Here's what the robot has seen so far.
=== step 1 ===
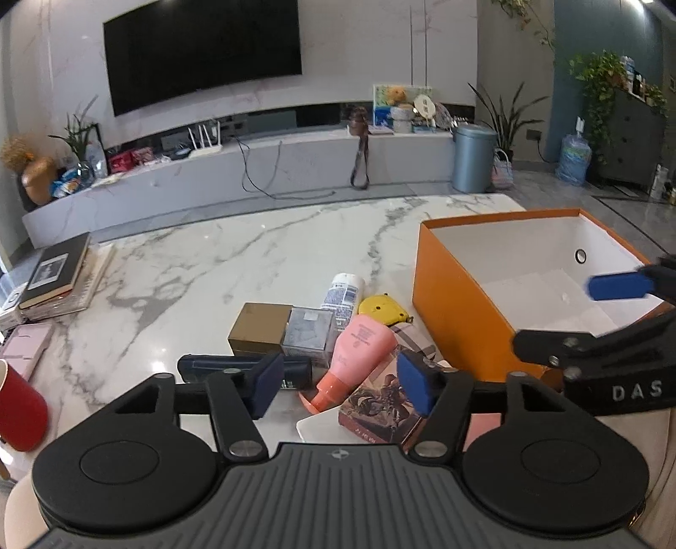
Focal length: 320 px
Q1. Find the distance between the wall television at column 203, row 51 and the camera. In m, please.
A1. 1.29

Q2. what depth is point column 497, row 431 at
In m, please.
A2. 0.06

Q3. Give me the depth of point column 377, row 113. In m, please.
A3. 1.76

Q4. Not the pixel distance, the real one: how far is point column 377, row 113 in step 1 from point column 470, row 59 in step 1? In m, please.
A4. 0.79

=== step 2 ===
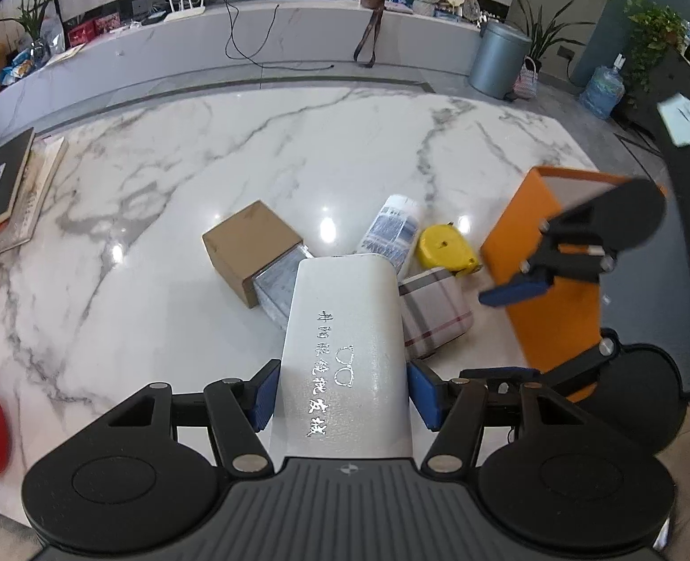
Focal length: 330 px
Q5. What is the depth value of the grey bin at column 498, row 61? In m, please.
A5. 1.25

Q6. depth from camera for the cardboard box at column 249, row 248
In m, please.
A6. 0.24

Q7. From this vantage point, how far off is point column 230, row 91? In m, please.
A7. 1.17

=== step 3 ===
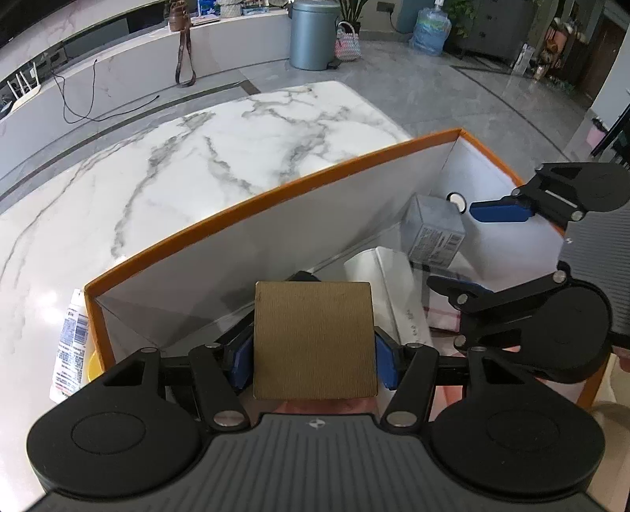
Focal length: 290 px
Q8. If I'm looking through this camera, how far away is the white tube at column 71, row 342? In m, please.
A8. 0.17

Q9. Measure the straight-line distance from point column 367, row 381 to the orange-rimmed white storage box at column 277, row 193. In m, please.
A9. 0.10

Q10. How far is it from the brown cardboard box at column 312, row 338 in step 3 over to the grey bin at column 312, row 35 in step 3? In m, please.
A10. 1.55

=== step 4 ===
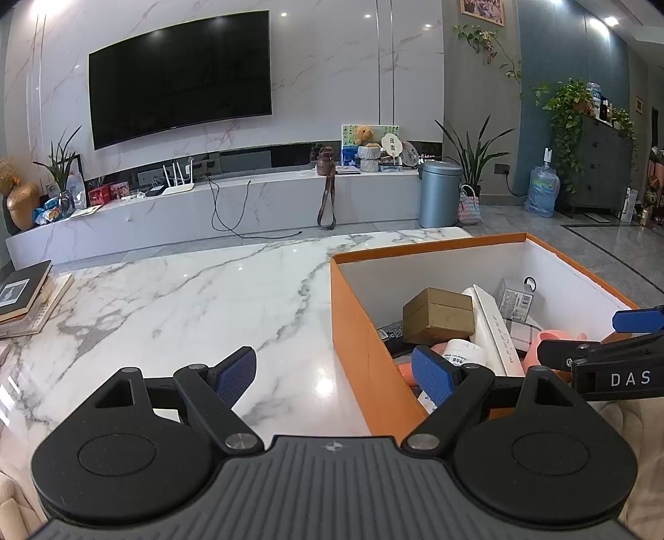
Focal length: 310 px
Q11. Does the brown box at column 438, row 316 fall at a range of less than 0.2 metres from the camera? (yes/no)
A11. No.

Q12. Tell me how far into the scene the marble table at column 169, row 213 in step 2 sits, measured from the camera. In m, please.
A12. 0.30

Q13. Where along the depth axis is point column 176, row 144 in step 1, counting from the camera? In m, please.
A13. 1.65

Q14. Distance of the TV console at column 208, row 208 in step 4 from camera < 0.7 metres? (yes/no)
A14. No.

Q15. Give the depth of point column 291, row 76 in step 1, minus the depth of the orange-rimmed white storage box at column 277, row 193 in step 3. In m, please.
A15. 1.40

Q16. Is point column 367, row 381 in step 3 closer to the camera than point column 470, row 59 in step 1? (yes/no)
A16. Yes.

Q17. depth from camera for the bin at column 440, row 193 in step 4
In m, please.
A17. 1.66

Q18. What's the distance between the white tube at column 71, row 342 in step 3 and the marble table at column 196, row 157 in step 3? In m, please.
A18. 0.26

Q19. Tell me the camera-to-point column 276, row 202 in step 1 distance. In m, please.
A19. 1.66

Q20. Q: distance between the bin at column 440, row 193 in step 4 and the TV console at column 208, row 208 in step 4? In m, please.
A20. 1.33

